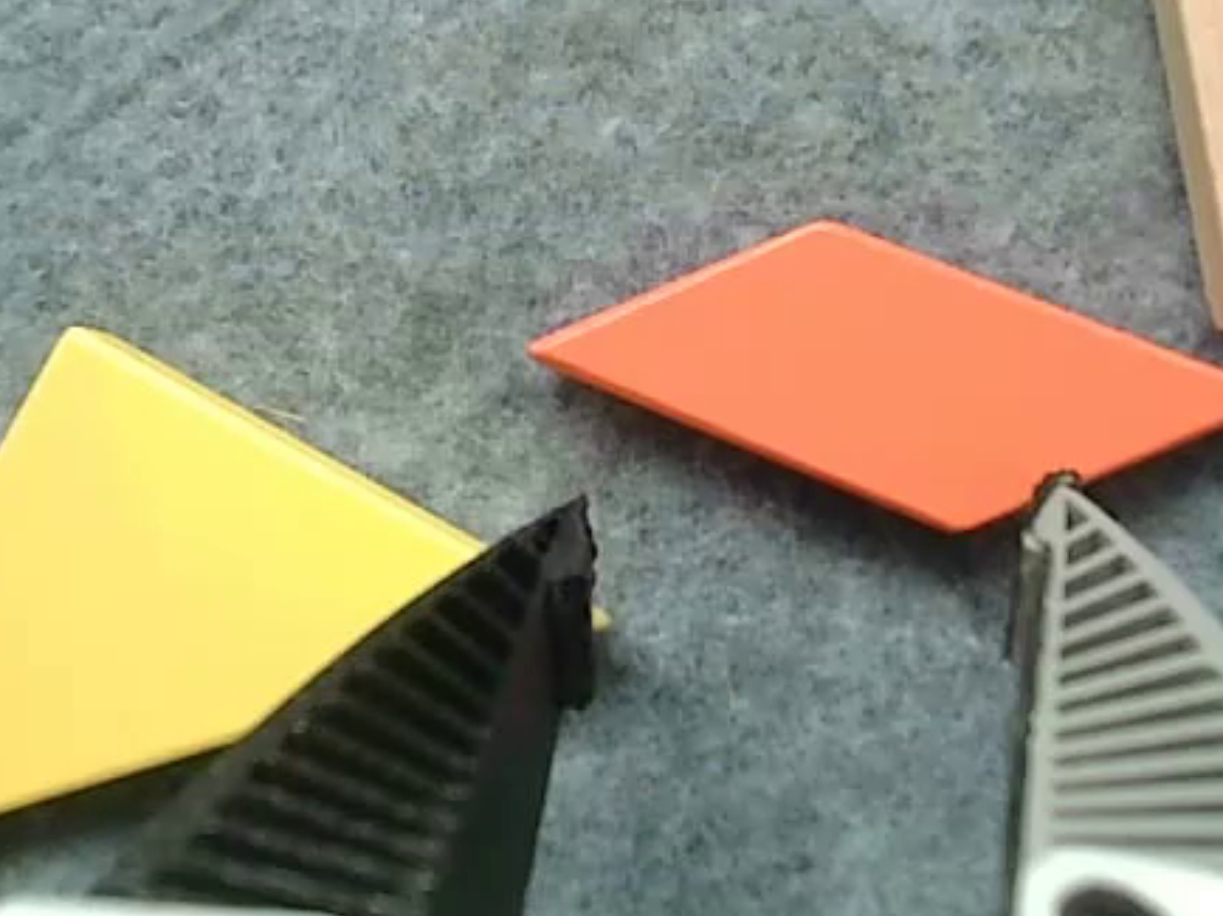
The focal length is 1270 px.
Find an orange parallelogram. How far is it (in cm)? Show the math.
Pixel: (900, 373)
Edge pixels: (854, 496), (943, 264)
Size in the image = √((943 − 854)² + (496 − 264)²) = 248 px
Actual size ≈ 2.5 cm
Depth = focal length × actual size ÷ size in the image = 1270 × 2.5 ÷ 248 = 12.8 cm
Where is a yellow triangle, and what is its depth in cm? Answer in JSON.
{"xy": [108, 587], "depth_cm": 13.4}
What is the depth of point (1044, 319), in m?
0.127
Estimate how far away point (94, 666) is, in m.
0.133
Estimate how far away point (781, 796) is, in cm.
13.3
